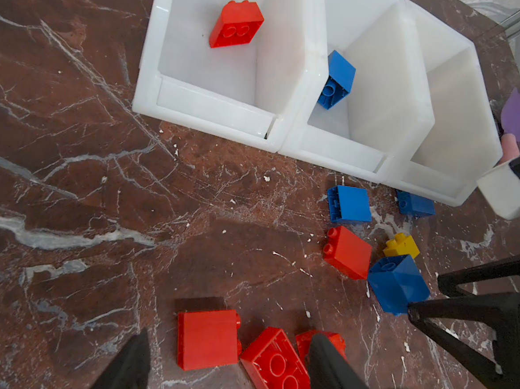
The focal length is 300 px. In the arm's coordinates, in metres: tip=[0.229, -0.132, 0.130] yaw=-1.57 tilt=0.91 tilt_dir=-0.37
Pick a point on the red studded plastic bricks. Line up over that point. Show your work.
Red studded plastic bricks: at (283, 381)
Spot straight below the gripper: (146, 326)
Gap right in the picture ≈ 0.090 m
Gap up in the picture ≈ -0.034 m
Picture right, in the arm's axes = (cos(yaw), sin(yaw)) = (cos(-1.57), sin(-1.57)) = (0.001, -1.000)
Picture up, in the arm's axes = (-sin(yaw), cos(yaw)) = (1.000, 0.001)
Move = gap right · picture right + gap up · picture up = 0.090 · (0.001, -1.000) + (-0.034) · (1.000, 0.001) = (-0.034, -0.090) m
Goal = tip + move = (0.229, -0.132) + (-0.034, -0.090) = (0.195, -0.222) m
Distance to move = √((-0.034)² + (-0.090)²) = 0.096 m
Lined up already (within 0.02 m)? 0.096 ≥ 0.02, so no
